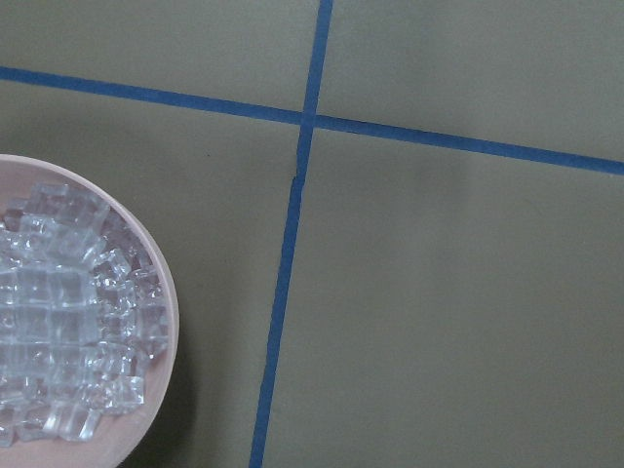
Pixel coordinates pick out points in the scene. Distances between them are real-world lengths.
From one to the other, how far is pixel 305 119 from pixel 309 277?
0.402 ft

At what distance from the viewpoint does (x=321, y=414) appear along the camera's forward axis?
0.353 m

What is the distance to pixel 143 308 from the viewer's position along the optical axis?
298 mm

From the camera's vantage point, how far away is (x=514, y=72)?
350 mm

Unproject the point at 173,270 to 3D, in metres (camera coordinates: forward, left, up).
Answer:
(0.348, 0.108, -0.029)

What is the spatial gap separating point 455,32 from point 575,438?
33.4 centimetres

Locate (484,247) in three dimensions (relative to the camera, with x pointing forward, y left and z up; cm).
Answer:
(35.3, -13.4, -1.1)

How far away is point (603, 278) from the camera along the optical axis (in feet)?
1.165

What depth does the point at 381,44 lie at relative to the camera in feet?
1.141

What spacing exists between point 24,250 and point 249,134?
17.2 centimetres

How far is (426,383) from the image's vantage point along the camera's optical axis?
1.162ft

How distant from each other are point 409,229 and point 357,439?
0.170 m

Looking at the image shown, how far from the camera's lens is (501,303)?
0.354 meters

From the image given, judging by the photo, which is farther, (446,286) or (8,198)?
(446,286)

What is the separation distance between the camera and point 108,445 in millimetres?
289

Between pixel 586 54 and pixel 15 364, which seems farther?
pixel 586 54

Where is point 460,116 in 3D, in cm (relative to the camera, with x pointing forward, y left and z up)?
(35.0, -11.5, 9.0)

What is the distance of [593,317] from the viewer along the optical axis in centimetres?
35.6

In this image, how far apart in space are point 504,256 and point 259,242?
192mm

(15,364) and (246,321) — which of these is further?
(246,321)

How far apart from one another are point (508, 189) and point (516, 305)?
9.1 cm
